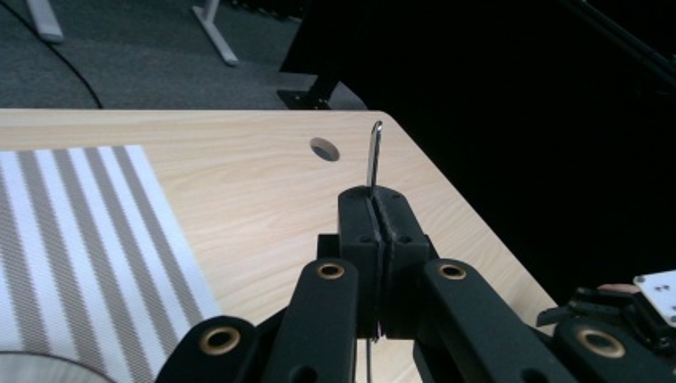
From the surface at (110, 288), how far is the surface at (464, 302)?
That's roughly 27.5 centimetres.
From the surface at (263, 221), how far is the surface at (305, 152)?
That's roughly 14.8 centimetres.
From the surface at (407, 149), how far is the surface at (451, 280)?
That's roughly 60.1 centimetres.
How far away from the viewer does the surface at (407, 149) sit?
I'd say 65.1 centimetres.
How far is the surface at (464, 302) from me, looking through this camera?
Close to 6.1 centimetres.
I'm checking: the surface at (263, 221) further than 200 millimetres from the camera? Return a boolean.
True
